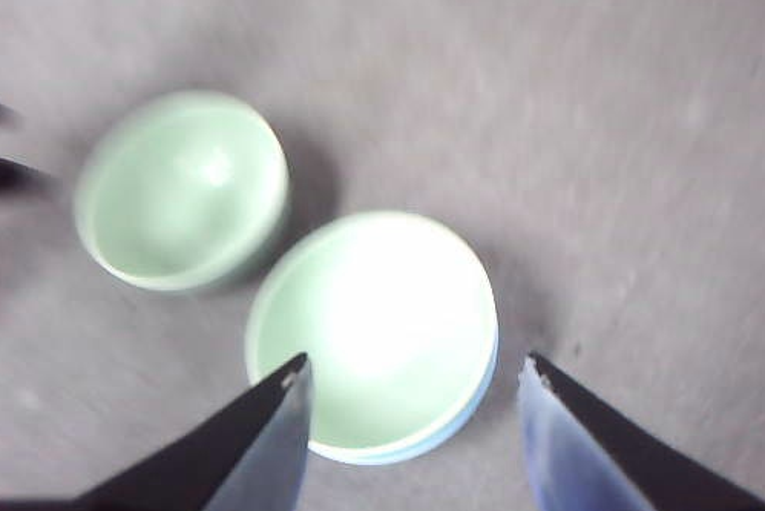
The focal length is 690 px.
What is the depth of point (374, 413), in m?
0.38
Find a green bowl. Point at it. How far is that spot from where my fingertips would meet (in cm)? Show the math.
Where the fingertips would meet: pixel (417, 370), depth ≈ 13.4 cm
Green bowl: pixel (183, 186), depth ≈ 48.9 cm
Ahead = object depth - fingertip depth = 48.9 - 13.4 = 35.5 cm
Right of the fingertips ≈ -16.6 cm
Down from the fingertips ≈ -6.2 cm
Total distance = sqrt(ahead^2 + right^2 + down^2) = sqrt(35.5^2 + (-16.6)^2 + (-6.2)^2) = 39.7 cm
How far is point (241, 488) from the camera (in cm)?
9.1
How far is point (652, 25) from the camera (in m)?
0.50
